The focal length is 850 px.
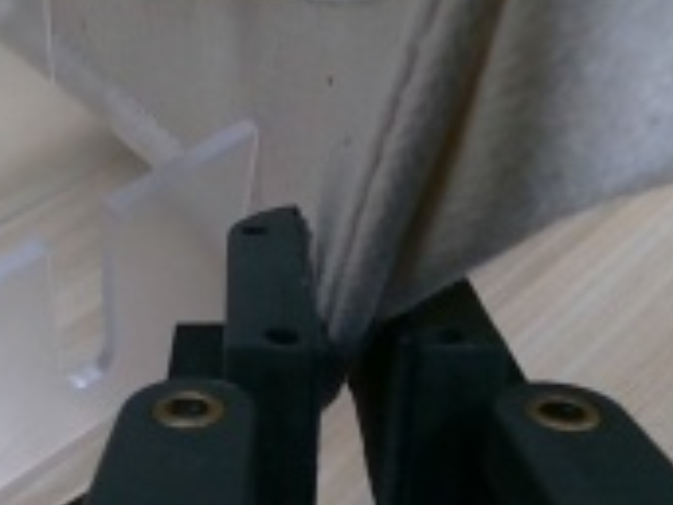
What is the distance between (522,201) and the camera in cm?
8.8

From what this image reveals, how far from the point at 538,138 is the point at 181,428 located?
4.3 cm

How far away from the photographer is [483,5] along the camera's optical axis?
0.076m

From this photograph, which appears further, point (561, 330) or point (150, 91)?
point (561, 330)

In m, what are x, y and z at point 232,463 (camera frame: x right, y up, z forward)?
(-0.008, -0.017, 0.067)

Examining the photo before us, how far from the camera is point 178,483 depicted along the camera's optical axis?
0.065 metres

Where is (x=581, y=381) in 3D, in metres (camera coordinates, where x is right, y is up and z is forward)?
(0.055, -0.029, 0.195)

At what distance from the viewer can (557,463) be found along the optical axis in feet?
0.232

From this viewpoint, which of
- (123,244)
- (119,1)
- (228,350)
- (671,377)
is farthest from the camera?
(671,377)

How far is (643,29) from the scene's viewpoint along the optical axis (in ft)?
0.253

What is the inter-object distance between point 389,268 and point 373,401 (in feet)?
0.054

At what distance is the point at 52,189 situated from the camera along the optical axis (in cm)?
20.5

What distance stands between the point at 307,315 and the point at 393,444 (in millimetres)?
16

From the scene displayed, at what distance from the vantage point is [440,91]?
81 millimetres

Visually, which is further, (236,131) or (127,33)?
(127,33)

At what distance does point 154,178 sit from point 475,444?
0.056 m

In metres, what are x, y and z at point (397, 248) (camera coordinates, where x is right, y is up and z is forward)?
(0.006, 0.000, 0.092)

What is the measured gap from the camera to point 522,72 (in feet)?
0.257

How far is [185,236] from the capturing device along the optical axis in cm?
13.6

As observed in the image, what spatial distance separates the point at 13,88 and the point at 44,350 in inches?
2.78

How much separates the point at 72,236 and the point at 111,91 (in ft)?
0.135

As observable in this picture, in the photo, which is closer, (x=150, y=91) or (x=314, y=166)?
(x=314, y=166)

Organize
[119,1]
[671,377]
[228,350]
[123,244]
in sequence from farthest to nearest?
1. [671,377]
2. [119,1]
3. [123,244]
4. [228,350]
